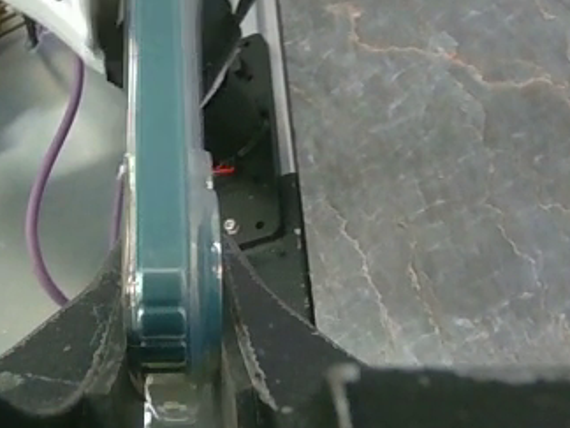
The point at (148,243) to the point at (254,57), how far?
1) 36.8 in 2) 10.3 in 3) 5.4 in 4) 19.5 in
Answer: 4) 19.5 in
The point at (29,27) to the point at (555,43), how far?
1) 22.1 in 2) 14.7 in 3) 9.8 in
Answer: 1) 22.1 in
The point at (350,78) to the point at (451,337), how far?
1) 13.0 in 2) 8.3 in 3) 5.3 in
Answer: 2) 8.3 in
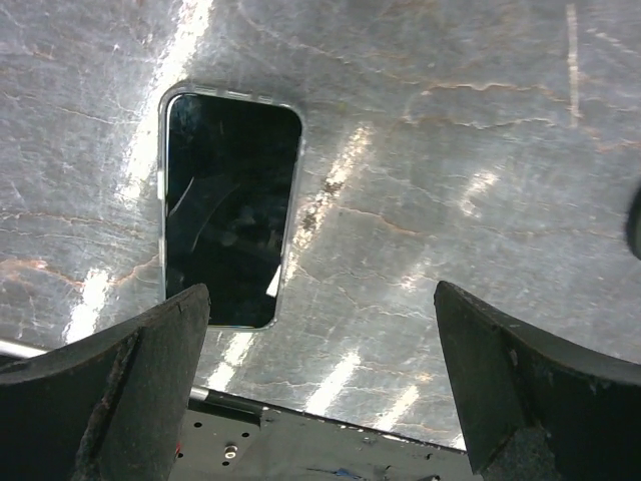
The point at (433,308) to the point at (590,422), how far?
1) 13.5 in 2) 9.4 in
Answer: 2) 9.4 in
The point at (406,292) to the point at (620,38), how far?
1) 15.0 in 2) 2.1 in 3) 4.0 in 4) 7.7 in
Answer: 4) 7.7 in
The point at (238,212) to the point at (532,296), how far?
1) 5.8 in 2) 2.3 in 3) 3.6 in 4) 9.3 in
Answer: 4) 9.3 in
